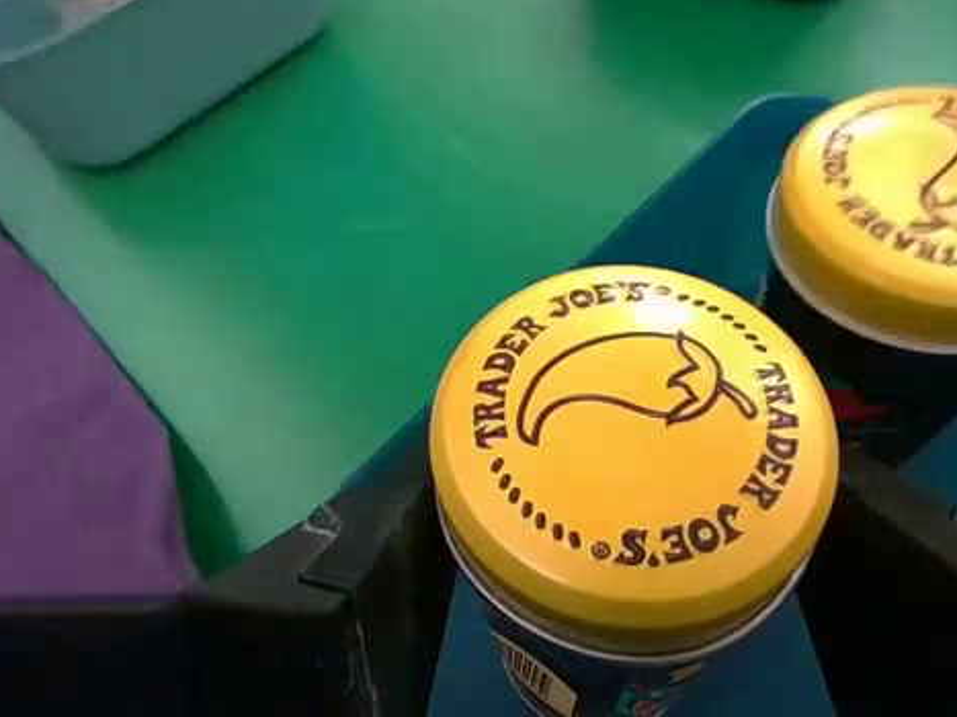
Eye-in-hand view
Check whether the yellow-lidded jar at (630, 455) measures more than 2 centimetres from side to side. yes
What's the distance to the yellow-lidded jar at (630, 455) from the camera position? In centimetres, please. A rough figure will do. 8
